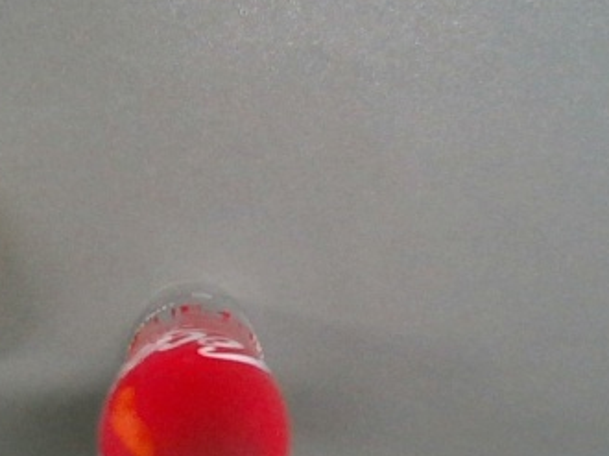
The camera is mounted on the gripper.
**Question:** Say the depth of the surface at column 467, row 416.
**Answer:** The surface at column 467, row 416 sits about 31.1 cm away.

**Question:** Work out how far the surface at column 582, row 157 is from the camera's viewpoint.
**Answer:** The camera is 31.3 cm from the surface at column 582, row 157.

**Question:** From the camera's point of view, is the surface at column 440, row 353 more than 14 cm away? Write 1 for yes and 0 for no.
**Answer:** 1

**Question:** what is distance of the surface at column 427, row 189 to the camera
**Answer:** Close to 30.4 cm.

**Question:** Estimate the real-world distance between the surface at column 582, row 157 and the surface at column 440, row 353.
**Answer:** Approximately 10.3 cm.

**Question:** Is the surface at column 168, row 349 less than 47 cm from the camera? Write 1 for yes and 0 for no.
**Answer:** 1

